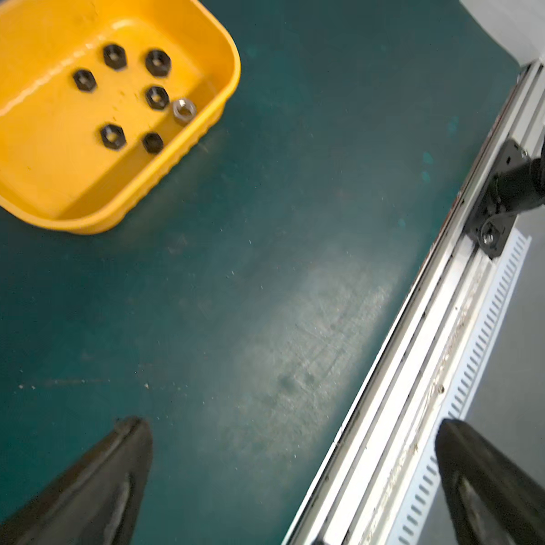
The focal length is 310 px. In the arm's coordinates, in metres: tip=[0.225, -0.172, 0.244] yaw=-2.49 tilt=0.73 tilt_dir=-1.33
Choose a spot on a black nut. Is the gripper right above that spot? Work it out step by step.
Black nut: at (158, 61)
Going straight down, the gripper lands at: (217, 361)
Gap right in the picture: about -0.075 m
Gap up in the picture: about 0.299 m
Picture right, in the arm's axes = (cos(yaw), sin(yaw)) = (cos(-2.49), sin(-2.49)) = (-0.795, -0.606)
Picture up, in the arm's axes = (-sin(yaw), cos(yaw)) = (0.606, -0.795)
Move = gap right * picture right + gap up * picture up = -0.075 * (-0.795, -0.606) + 0.299 * (0.606, -0.795) = (0.241, -0.192) m
Target = tip + move = (0.225, -0.172) + (0.241, -0.192) = (0.466, -0.364) m
Length of the move = sqrt(0.241^2 + (-0.192)^2) = 0.308 m
Lined up (within 0.02 m)? 0.308 >= 0.02, so no
